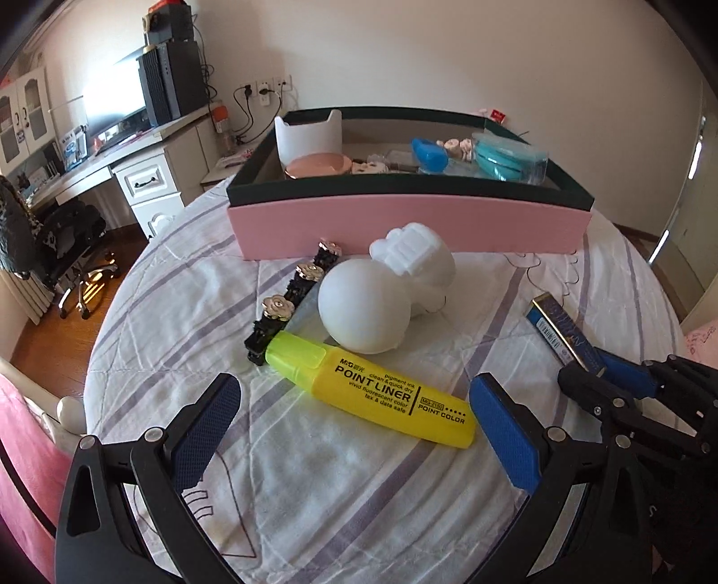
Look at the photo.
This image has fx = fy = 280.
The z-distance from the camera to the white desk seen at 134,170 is 722 mm.
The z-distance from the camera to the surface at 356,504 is 88 mm.
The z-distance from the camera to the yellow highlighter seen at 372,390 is 111 mm.
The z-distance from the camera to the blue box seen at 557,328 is 128 mm.
